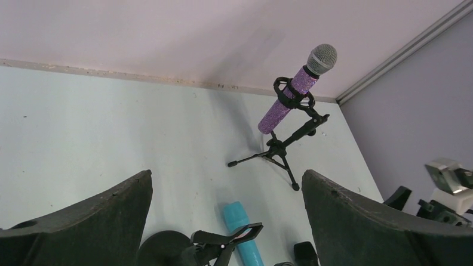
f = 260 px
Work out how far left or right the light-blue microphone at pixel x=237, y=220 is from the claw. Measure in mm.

Something like 17 mm to the right.

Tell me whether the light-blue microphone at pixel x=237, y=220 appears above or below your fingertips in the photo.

The light-blue microphone at pixel x=237, y=220 appears below the fingertips in the photo.

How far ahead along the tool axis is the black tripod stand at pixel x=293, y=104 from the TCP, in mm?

326 mm along the approach axis.

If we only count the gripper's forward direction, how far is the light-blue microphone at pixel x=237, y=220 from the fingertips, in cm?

12.4 cm ahead.

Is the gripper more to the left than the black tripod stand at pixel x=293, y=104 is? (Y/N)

Y.

